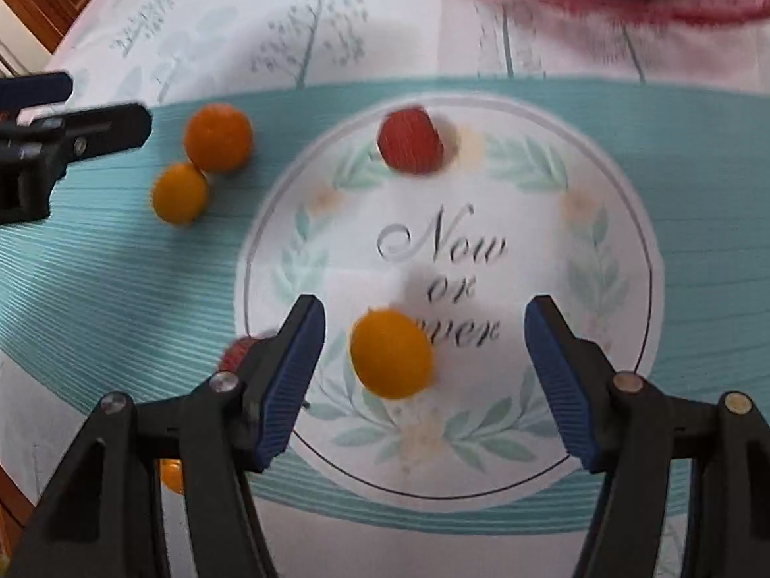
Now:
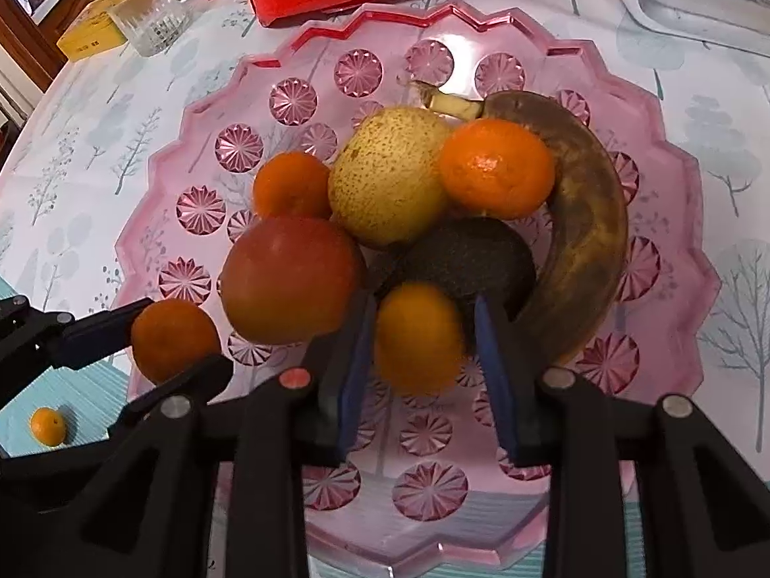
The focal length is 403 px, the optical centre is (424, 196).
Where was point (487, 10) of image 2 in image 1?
out of view
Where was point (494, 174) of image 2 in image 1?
out of view
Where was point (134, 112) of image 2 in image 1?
out of view
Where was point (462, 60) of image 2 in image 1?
out of view
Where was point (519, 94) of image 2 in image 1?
out of view
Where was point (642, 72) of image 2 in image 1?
out of view
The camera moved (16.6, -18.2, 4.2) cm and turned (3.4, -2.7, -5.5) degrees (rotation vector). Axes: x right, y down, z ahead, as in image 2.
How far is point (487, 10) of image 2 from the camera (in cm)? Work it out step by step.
In image 1: out of view, so can't triangulate
Depth by eye ≈ 31.4 cm
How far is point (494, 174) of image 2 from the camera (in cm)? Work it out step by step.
In image 1: out of view, so can't triangulate
Depth by eye ≈ 14.5 cm
